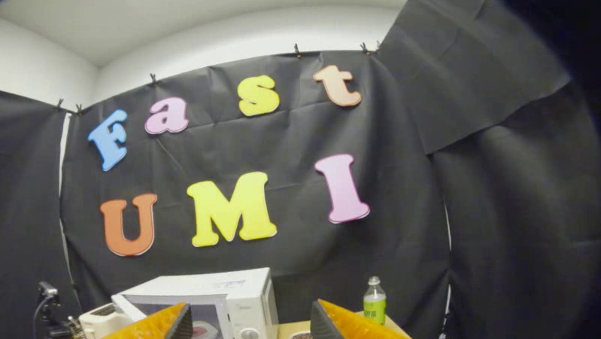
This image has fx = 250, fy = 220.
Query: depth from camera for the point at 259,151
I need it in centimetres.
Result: 101.1 cm from the camera.
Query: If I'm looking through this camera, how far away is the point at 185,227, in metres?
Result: 0.880 m from the camera.
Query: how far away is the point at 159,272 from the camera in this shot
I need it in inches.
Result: Around 30.9 in.
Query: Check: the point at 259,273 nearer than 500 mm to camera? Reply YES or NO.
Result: NO
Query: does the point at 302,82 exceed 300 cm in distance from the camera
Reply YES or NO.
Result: NO
